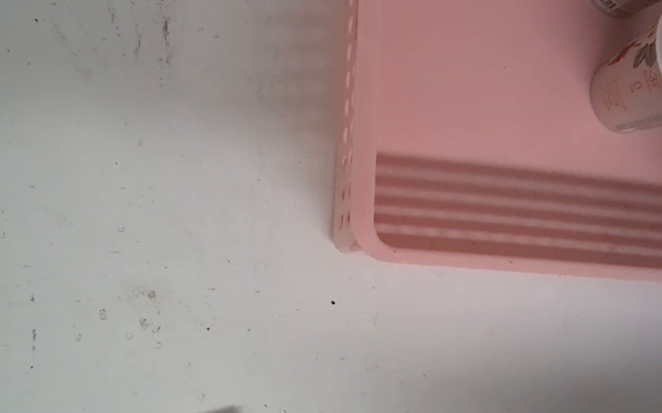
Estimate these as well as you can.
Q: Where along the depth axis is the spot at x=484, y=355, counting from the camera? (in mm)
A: 321 mm
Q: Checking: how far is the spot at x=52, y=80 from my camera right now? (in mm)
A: 276 mm
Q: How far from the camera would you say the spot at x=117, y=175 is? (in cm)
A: 27.8 cm
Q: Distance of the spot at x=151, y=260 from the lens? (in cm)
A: 27.7 cm
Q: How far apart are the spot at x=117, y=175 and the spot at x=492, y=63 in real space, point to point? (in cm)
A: 24.0 cm
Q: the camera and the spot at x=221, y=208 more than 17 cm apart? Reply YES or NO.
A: YES
